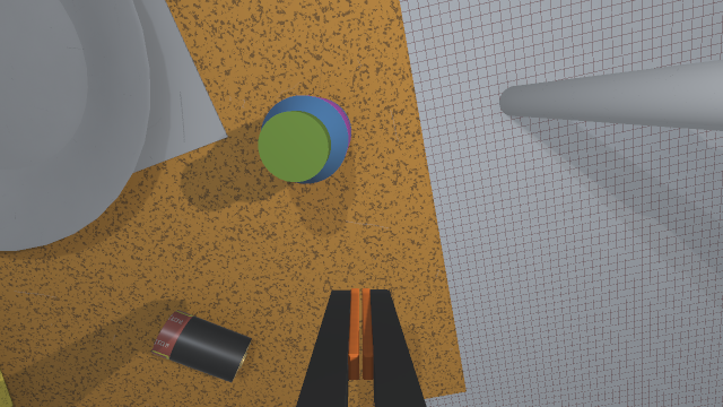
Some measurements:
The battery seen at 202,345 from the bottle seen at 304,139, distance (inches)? About 7.4 inches.
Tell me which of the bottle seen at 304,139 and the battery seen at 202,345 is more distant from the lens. The battery.
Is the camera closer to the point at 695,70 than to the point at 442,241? Yes.
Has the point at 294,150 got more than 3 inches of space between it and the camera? Yes.
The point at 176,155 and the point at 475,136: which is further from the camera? The point at 475,136.
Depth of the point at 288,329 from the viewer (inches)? About 10.9 inches.
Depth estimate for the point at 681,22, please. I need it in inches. About 39.9 inches.
